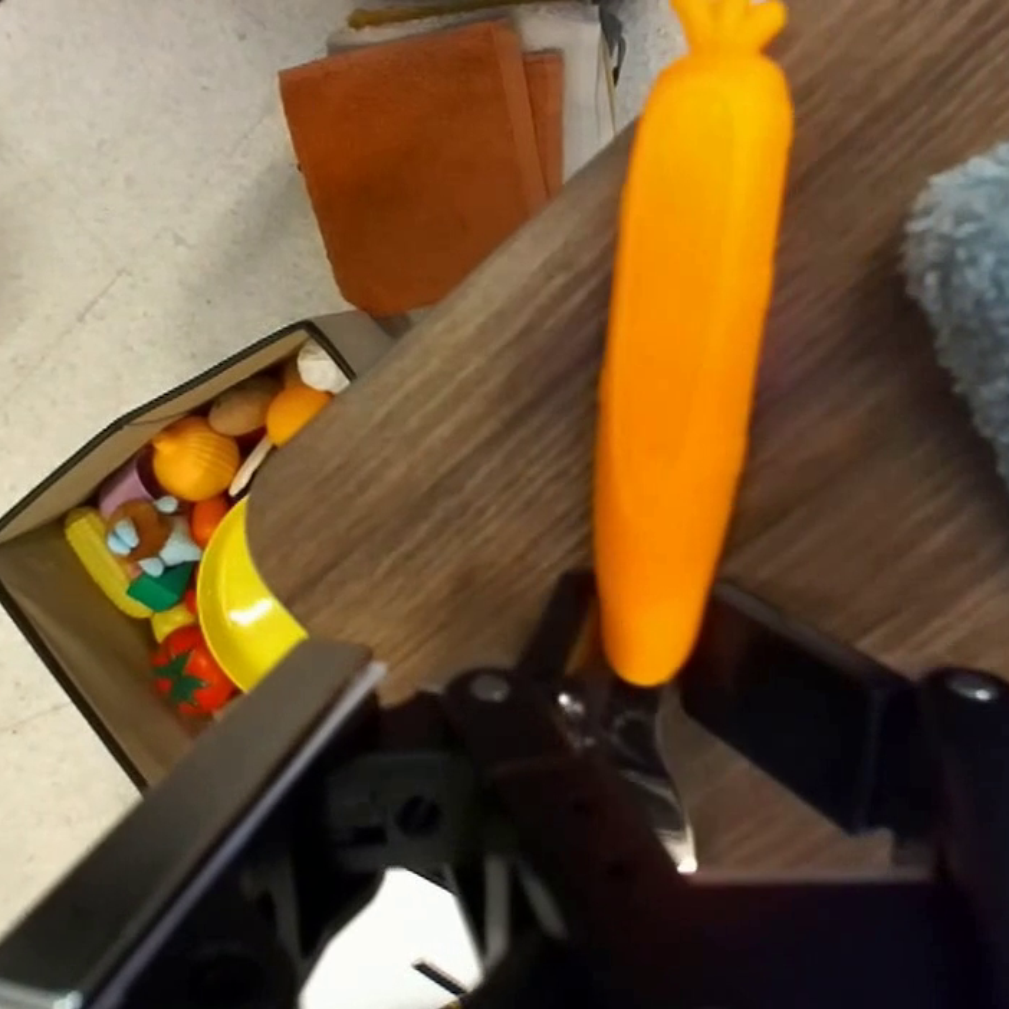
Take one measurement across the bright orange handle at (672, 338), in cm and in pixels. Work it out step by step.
Real size ≈ 2.0 cm
Opposite edges: (608, 330), (760, 350)
Apparent size = sqrt((760 - 608)^2 + (350 - 330)^2) = 153 px
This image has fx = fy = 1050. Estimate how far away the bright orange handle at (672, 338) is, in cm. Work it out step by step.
Distance from the camera = focal length * real size / apparent size = 1050 * 2.0 / 153 = 13.7 cm
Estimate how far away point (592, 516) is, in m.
0.165
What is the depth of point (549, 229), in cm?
15.7
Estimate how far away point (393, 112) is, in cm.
71.4
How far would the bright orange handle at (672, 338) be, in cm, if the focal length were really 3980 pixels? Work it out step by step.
Distance from the camera = focal length * real size / apparent size = 3980 * 2.0 / 153 = 52.0 cm
